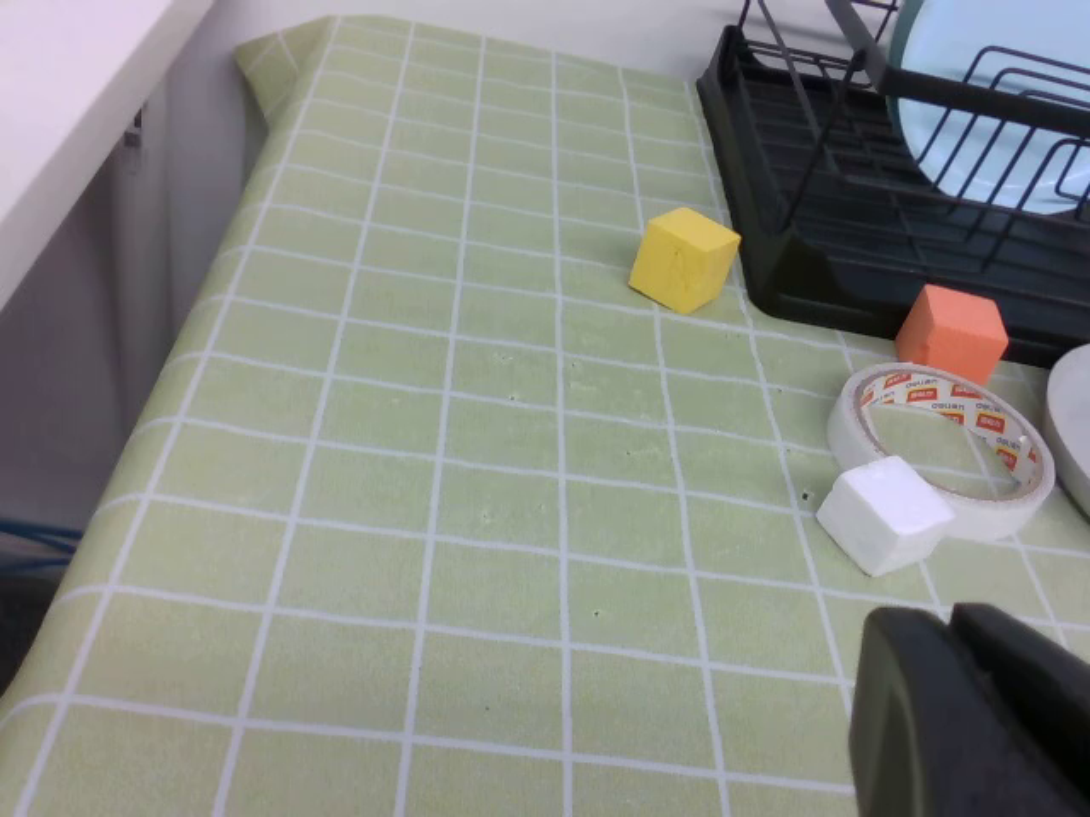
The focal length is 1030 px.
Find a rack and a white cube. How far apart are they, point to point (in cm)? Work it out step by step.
Rack: at (842, 222), depth ≈ 60.8 cm
White cube: at (883, 514), depth ≈ 38.5 cm
Difference in the image plane ≈ 16.1 cm
Depth difference = 60.8 − 38.5 = 22.3 cm
Straight-line distance = √(difference in the image plane² + depth difference²) = √(16.1² + 22.3²) = 27.5 cm
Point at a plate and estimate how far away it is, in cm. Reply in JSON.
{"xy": [940, 34], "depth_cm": 61.6}
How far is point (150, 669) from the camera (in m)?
0.303
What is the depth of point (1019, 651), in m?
0.098
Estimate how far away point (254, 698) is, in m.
0.303
